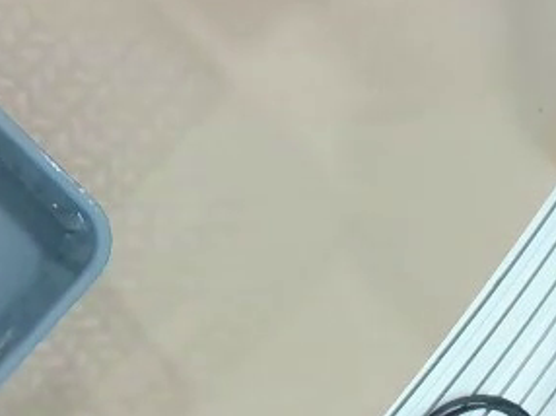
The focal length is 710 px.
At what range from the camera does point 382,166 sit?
19.25 inches

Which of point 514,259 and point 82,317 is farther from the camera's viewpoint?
point 514,259

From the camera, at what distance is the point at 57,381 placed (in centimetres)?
41.2

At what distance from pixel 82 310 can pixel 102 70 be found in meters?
0.150

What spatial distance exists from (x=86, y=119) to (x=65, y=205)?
110 mm

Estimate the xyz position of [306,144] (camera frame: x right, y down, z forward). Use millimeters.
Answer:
(19, -42, 469)

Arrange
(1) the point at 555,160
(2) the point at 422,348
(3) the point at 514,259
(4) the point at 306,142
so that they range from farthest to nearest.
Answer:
1. (3) the point at 514,259
2. (1) the point at 555,160
3. (2) the point at 422,348
4. (4) the point at 306,142

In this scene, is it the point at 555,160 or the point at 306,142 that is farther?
the point at 555,160

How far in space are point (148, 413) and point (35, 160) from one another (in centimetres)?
20.9

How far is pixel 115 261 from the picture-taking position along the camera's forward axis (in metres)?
0.426

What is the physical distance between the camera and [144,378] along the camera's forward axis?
0.431m

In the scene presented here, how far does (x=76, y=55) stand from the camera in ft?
1.375

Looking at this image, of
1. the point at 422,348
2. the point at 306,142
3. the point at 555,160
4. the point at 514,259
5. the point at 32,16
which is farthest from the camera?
the point at 514,259

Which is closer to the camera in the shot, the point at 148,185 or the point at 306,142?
the point at 148,185

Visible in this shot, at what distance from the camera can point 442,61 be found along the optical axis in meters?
0.508

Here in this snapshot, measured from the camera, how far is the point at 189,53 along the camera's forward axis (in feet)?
1.454

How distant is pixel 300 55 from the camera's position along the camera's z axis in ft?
1.538

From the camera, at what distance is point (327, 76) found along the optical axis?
475mm

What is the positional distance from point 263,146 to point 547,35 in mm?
269

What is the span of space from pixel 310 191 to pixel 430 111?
0.370 ft

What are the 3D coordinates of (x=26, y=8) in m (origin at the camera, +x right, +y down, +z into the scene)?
(-0.154, -0.126, 0.408)

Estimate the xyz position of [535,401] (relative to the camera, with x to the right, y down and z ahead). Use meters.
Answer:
(0.285, 0.206, 0.714)

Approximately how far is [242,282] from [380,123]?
0.485 feet
